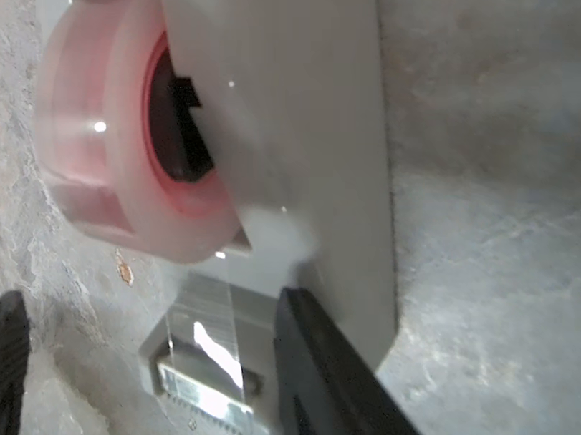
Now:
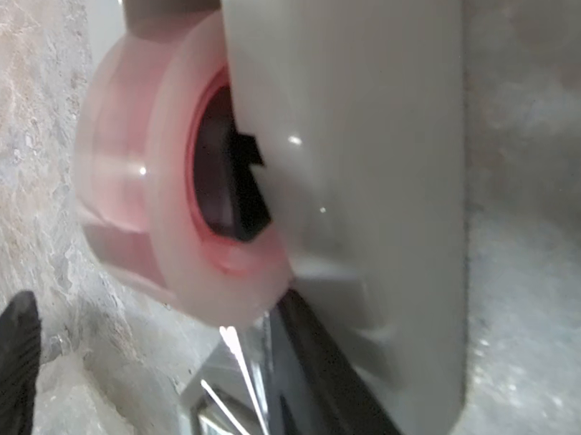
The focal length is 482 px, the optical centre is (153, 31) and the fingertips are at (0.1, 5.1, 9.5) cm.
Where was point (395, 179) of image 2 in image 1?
[322, 118]
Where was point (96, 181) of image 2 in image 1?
[58, 143]
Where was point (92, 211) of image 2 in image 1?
[56, 174]
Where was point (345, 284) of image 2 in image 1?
[284, 216]
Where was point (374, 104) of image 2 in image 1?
[298, 48]
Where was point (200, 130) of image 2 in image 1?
[152, 87]
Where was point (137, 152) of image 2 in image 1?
[95, 111]
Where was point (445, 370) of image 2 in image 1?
[380, 299]
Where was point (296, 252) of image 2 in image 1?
[238, 187]
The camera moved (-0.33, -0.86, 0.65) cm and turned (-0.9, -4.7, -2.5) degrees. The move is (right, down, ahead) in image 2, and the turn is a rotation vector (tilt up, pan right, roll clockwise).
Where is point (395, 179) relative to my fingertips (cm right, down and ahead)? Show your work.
In image 1: (322, 118)
Lens distortion: small
Without the rotation = (322, 118) rotated by (0.9, 4.7, 2.5) degrees = (363, 121)
Shift in y = 121 - 179 = -58 px
Pixels from centre = 121 - 31 = 90 px
Depth = (focal length * move down - pixels from centre * move ahead) / shift = (482 * (-0.86) - 90 * 0.65) / (-58) = (-414.52 - 58.5) / (-58) = -473.02 / (-58) = 8.2 cm
Right of the camera ≈ 4.1 cm
Down from the camera ≈ 2.3 cm
From the fingertips = (right, down, depth) - fingertips = (4.1, 2.3, 8.2) - (0.1, 5.1, 9.5) = (4.0, -2.8, -1.3) cm
Between the fingers? no
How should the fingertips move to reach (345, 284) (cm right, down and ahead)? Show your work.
In image 1: (284, 216)
Lens distortion: small
Without the rotation = (284, 216) rotated by (0.9, 4.7, 2.5) degrees = (318, 218)
Shift in y = 218 - 284 = -66 px
Pixels from centre = 218 - 31 = 187 px
Depth = (focal length * move down - pixels from centre * move ahead) / shift = (482 * (-0.86) - 187 * 0.65) / (-66) = (-414.52 - 121.55) / (-66) = -536.07 / (-66) = 8.1 cm
Right of the camera ≈ 3.3 cm
Down from the camera ≈ 4.0 cm
From the fingertips = (right, down, depth) - fingertips = (3.3, 4.0, 8.1) - (0.1, 5.1, 9.5) = (3.2, -1.1, -1.4) cm
Between the fingers? maybe
